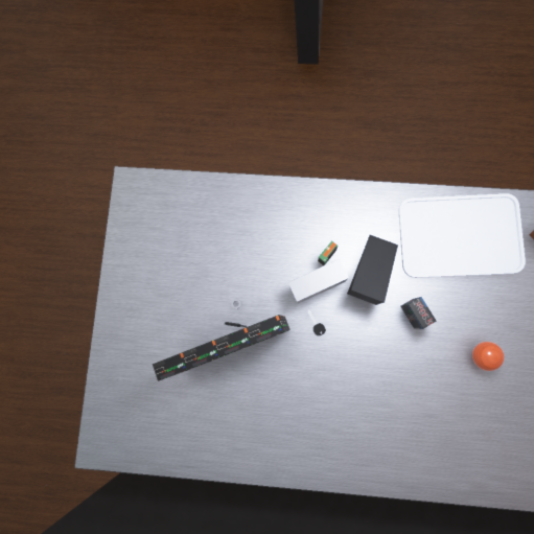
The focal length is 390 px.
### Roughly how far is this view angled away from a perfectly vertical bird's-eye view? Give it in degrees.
about 11°

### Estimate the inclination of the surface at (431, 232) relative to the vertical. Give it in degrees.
about 90°

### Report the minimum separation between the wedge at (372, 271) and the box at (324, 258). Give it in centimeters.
about 5.2cm

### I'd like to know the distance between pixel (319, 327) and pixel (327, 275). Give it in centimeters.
about 12.4cm

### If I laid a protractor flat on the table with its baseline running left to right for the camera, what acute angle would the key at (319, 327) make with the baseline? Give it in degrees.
about 62°

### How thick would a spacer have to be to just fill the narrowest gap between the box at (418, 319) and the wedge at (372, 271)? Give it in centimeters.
about 4.6cm

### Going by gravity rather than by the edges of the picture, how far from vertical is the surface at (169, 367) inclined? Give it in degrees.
about 90°

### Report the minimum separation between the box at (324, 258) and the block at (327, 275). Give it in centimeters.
about 0.8cm

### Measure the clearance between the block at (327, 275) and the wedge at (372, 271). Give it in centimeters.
about 1.2cm

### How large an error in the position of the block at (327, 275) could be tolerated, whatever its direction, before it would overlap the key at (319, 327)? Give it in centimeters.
about 2.2cm

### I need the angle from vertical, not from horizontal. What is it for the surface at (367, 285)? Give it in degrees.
about 55°

